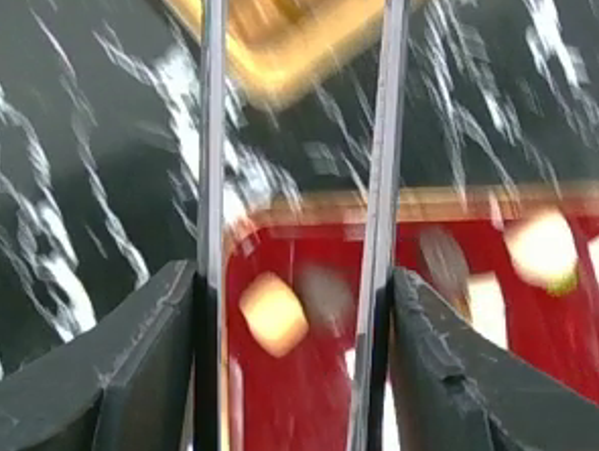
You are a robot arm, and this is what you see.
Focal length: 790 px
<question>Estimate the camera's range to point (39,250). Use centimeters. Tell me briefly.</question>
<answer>43.8 cm or so.</answer>
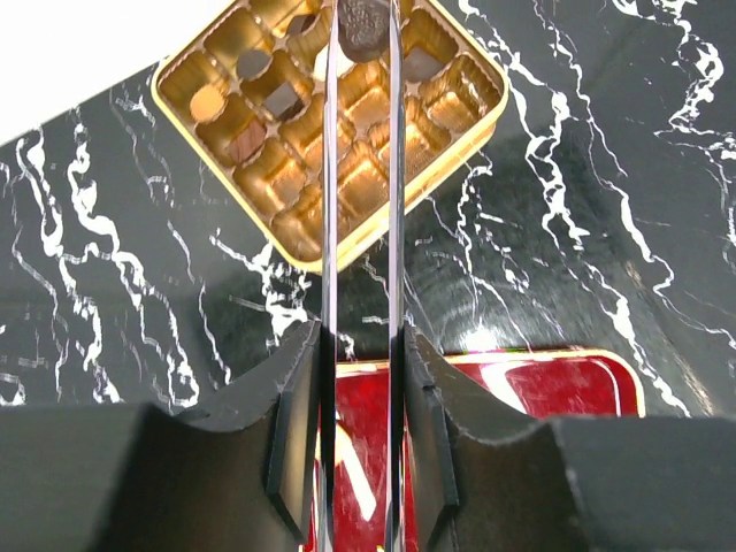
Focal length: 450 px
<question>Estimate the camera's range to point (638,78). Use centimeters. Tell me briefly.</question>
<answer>32.3 cm or so.</answer>
